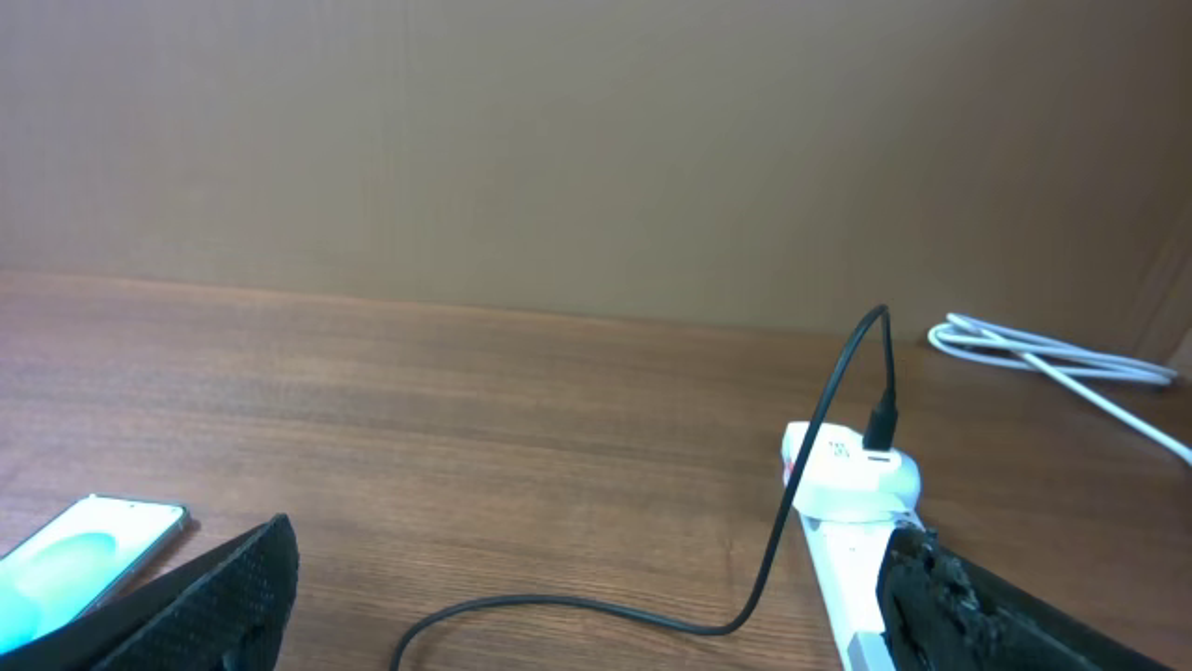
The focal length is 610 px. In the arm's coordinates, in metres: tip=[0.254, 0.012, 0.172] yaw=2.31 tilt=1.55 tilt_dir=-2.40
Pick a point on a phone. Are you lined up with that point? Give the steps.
Phone: pixel (84, 552)
Spot straight below the gripper: below the image
Gap right in the image ≈ -0.253 m
Gap up in the image ≈ 0.159 m
Image right, in the arm's axes = (cos(yaw), sin(yaw)) = (cos(2.31), sin(2.31)) = (-0.674, 0.739)
Image up, in the arm's axes = (-sin(yaw), cos(yaw)) = (-0.739, -0.674)
Move = gap right * image right + gap up * image up = -0.253 * (-0.674, 0.739) + 0.159 * (-0.739, -0.674) = (0.053, -0.294) m
Goal = tip + move = (0.254, 0.012) + (0.053, -0.294) = (0.307, -0.282) m
Distance to move = sqrt(0.053^2 + (-0.294)^2) = 0.299 m
Lined up (within 0.02 m)? 0.299 >= 0.02, so no
